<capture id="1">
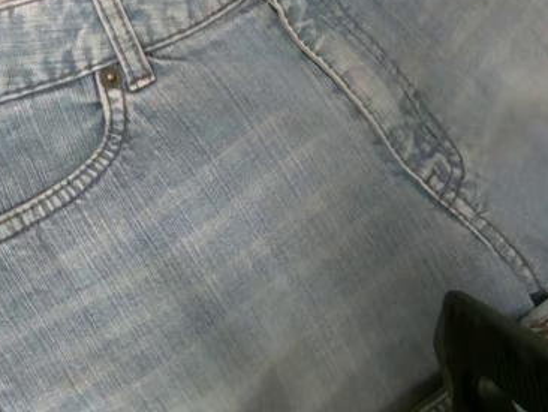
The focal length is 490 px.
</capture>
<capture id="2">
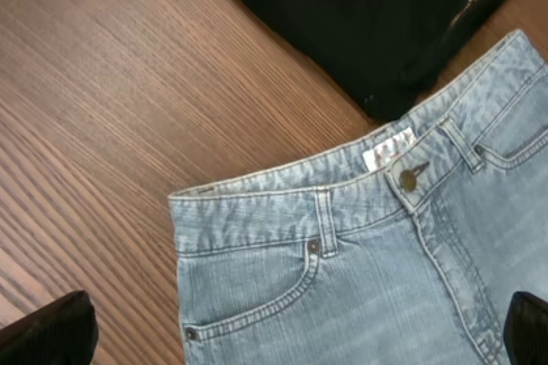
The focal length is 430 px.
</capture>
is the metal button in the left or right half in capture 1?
Left
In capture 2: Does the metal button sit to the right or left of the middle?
Right
